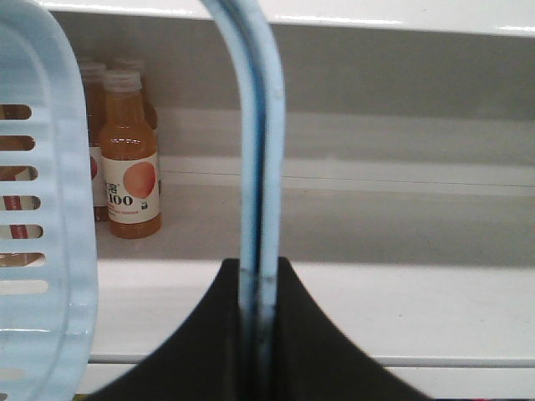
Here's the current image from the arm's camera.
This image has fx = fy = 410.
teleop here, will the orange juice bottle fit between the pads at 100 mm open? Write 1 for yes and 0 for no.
1
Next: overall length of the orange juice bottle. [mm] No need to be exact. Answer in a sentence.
I'd put the orange juice bottle at 206 mm.
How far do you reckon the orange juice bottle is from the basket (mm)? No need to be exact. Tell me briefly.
Around 251 mm, point to point.
